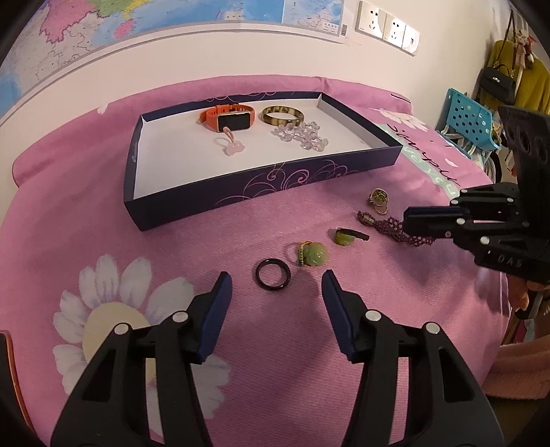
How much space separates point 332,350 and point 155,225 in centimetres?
15.2

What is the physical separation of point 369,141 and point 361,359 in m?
0.283

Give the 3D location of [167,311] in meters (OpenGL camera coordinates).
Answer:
(-0.066, -0.054, -0.109)

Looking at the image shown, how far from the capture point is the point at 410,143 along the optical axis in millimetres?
304

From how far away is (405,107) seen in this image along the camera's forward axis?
1.600 feet

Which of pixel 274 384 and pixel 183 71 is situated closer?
pixel 274 384

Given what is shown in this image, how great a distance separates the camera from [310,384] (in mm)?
91

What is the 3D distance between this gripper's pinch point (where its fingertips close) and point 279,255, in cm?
1.8

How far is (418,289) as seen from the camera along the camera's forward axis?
13.3 cm

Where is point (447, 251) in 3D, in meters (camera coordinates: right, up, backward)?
(0.171, -0.029, -0.159)

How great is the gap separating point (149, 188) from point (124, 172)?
0.061 meters

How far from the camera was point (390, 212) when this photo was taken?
184 mm

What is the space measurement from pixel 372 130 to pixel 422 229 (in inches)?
7.04

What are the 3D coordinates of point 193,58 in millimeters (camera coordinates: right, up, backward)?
(-143, 280, -260)

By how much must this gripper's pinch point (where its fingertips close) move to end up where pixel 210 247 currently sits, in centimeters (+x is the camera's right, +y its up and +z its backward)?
(-4.6, 1.7, -1.1)

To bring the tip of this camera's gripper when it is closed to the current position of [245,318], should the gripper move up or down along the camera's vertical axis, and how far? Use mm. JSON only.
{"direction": "down", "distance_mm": 21}

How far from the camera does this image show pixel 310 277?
0.135 m

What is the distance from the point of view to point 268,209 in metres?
0.170

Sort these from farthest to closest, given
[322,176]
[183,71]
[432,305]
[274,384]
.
1. [183,71]
2. [322,176]
3. [432,305]
4. [274,384]

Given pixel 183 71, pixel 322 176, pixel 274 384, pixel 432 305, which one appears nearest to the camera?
pixel 274 384

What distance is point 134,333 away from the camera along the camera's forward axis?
2.47 inches

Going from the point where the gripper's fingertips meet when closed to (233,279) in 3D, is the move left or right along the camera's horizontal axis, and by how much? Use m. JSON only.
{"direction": "left", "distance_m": 0.027}

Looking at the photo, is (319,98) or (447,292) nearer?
(447,292)

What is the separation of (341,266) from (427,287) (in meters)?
0.080

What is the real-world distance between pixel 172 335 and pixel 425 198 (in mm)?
267

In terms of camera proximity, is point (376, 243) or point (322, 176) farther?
point (322, 176)

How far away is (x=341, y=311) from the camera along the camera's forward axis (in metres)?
0.084
